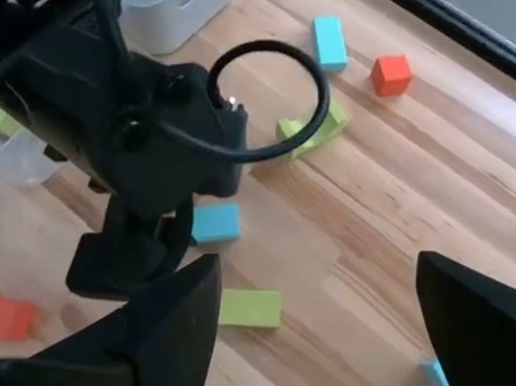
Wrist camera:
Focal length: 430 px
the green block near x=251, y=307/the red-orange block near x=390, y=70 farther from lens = red-orange block
